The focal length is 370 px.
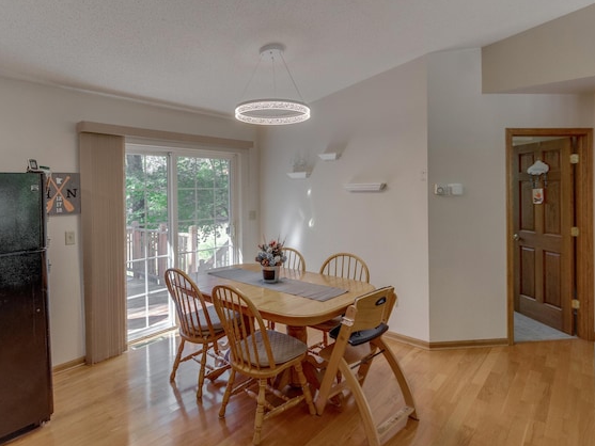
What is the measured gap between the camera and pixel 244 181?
4.62 metres

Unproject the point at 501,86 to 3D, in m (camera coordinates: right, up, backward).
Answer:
(1.78, 1.19, -3.27)

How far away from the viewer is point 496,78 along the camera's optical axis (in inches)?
129

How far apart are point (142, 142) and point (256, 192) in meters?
1.66

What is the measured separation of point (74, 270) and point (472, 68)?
3.90m

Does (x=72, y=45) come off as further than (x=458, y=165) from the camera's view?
No

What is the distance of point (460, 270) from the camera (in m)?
3.42

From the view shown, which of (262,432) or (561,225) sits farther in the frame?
(561,225)

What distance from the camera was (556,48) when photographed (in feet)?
9.83

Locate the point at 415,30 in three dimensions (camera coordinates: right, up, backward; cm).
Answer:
(87, 144, -277)

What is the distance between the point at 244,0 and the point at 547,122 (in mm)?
2951

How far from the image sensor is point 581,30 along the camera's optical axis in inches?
112

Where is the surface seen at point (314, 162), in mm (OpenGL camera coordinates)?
(195, 702, -4291)

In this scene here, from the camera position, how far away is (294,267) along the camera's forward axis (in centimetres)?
426

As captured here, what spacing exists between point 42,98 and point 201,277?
1.91 meters

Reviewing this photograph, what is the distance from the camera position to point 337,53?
3.00 metres

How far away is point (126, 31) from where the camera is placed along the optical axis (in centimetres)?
225

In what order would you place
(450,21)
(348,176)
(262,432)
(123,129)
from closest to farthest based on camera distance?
1. (262,432)
2. (450,21)
3. (123,129)
4. (348,176)

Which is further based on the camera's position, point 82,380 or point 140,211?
point 140,211

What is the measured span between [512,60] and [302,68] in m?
1.79

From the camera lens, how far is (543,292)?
4026 millimetres

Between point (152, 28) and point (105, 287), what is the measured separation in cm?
218

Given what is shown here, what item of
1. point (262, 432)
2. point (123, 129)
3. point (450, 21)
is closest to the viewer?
point (262, 432)
